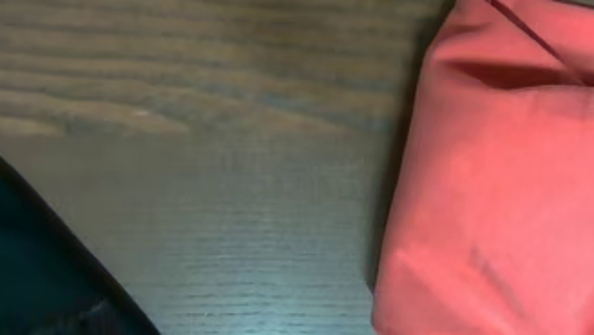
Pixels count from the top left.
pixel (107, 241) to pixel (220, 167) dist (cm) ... 6
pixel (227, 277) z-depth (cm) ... 30
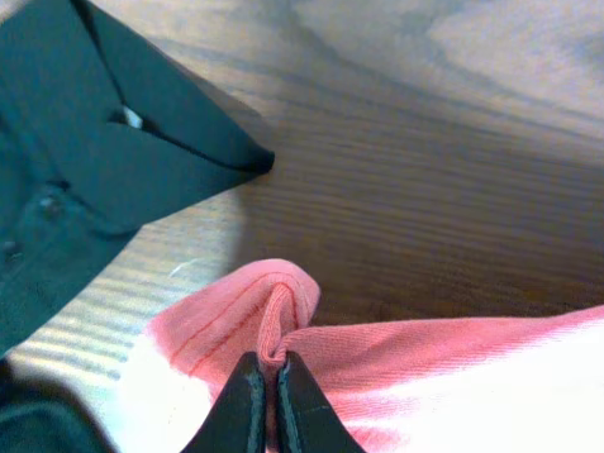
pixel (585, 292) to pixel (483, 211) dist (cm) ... 8
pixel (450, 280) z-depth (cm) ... 26
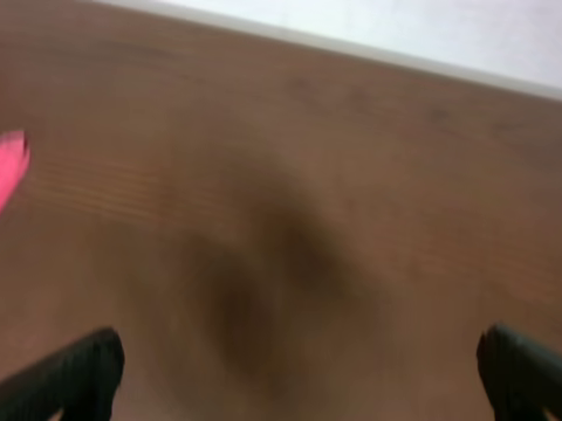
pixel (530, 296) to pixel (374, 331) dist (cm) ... 18
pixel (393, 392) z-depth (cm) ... 32
